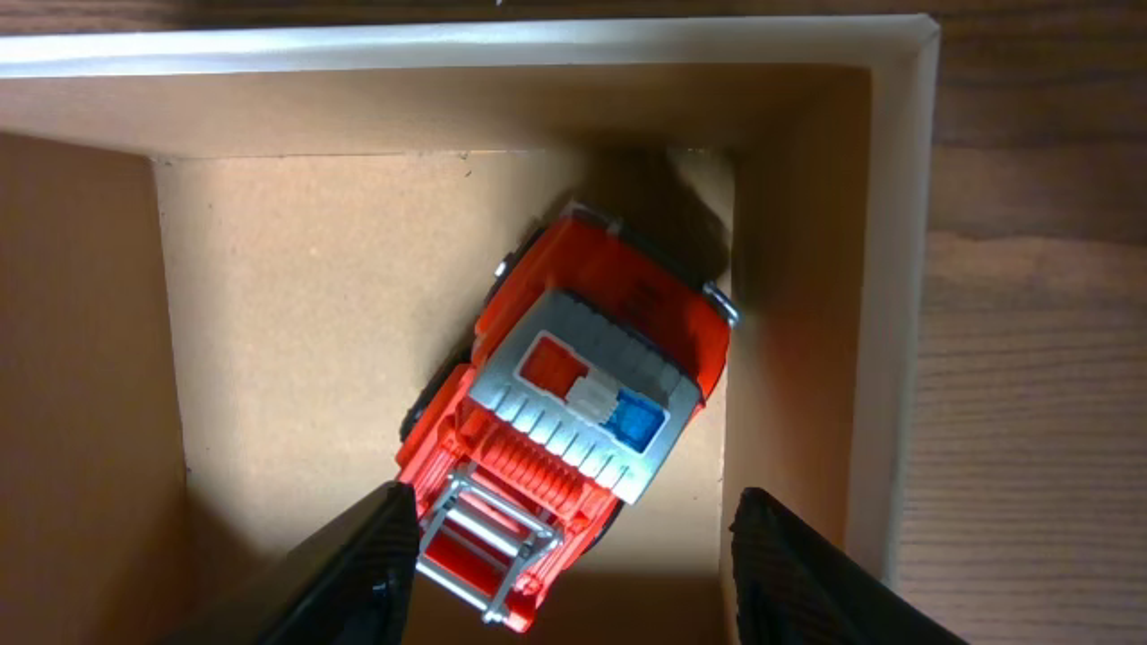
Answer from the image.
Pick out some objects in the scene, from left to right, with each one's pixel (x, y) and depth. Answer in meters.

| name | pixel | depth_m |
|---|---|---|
| cardboard box | [233, 264] | 0.185 |
| red toy truck | [590, 355] | 0.111 |

